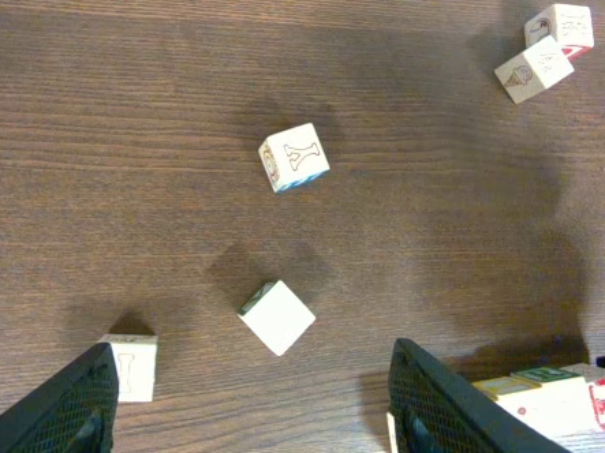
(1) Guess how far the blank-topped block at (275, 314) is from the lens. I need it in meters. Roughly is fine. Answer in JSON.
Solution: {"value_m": 0.25}
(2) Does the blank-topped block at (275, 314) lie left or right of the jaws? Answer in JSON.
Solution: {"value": "right"}
